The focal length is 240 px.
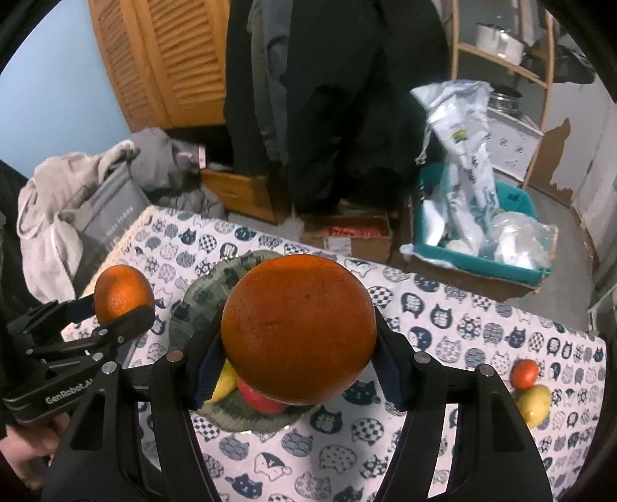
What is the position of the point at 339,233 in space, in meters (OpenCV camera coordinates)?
(0.130, -0.052, 0.740)

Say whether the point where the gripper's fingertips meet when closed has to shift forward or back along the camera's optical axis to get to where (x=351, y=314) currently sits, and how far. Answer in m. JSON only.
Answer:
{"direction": "back", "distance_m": 0.047}

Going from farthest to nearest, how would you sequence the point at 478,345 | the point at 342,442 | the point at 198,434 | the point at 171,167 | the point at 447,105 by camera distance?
the point at 171,167
the point at 447,105
the point at 478,345
the point at 198,434
the point at 342,442

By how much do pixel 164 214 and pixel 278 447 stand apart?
0.50m

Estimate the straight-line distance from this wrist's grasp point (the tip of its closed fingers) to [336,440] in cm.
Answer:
19.7

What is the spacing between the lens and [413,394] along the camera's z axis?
58 millimetres

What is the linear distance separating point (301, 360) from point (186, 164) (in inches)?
33.67

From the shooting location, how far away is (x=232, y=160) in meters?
0.87

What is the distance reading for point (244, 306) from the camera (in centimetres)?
8.6

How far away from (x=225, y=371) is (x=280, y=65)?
1.647 feet

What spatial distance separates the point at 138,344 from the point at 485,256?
68.1 centimetres

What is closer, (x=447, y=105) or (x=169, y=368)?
(x=169, y=368)

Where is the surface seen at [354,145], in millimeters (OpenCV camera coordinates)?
(128, -239, 500)

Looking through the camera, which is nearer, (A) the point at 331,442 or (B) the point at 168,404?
(B) the point at 168,404

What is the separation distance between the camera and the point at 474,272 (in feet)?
1.21

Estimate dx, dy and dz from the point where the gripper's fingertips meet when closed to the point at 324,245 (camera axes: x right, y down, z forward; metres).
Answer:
(0.074, -0.051, 0.566)

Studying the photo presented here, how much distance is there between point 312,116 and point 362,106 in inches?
4.60

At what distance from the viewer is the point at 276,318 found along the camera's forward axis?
79mm

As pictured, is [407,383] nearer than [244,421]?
Yes

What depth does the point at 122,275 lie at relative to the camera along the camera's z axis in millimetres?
143

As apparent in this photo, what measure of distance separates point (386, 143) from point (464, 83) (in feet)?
0.73

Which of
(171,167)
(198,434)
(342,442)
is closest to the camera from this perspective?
(342,442)

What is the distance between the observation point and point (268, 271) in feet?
0.31

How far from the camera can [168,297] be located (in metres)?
0.38

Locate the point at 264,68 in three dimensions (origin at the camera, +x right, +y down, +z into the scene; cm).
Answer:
(-6.6, -35.4, 36.5)

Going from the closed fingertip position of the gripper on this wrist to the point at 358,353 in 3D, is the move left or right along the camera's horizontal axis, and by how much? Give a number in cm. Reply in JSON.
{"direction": "right", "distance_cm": 2.1}

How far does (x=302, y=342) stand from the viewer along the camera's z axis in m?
0.07
